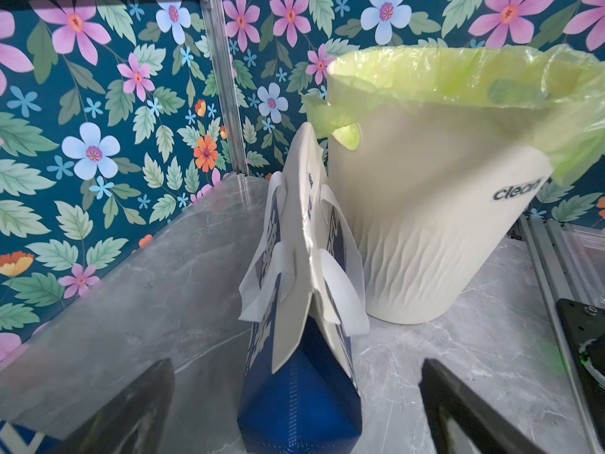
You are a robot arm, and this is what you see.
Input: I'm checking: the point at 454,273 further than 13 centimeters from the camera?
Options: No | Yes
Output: Yes
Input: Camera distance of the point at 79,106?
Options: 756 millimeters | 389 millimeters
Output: 389 millimeters
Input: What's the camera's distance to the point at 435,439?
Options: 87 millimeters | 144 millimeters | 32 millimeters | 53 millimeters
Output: 87 millimeters
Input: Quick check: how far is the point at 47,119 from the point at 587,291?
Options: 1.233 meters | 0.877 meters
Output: 0.877 meters
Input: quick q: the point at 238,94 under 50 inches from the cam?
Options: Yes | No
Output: Yes
